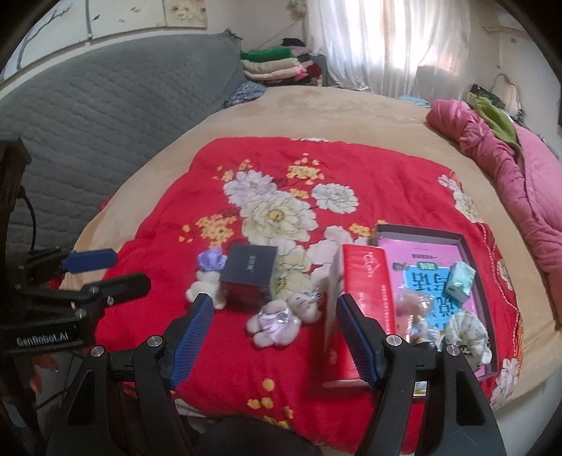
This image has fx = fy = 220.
Based on the photo, is the dark box at pixel (246, 273) narrow enough to grip with fingers that open to 4 cm? Yes or no?
no
How should the dark box at pixel (246, 273) be displaced, using the camera's left/right, up/down and forward/back directions, so that it sits where the teddy bear at pixel (276, 325) is? Give it in centimetres.
4.1 cm to the right, 7.0 cm down, 1.9 cm back
